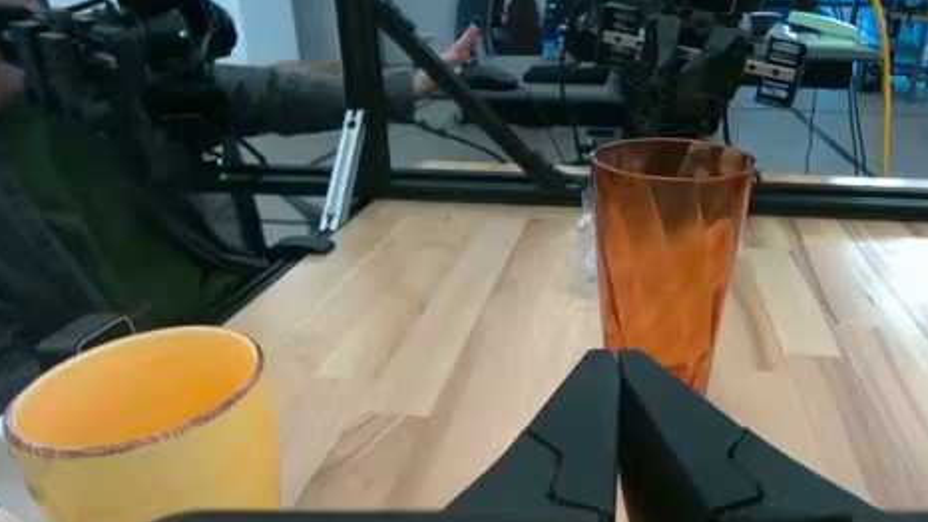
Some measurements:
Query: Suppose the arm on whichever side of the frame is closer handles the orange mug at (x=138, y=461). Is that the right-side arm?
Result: no
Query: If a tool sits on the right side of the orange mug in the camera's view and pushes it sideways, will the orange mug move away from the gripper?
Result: yes
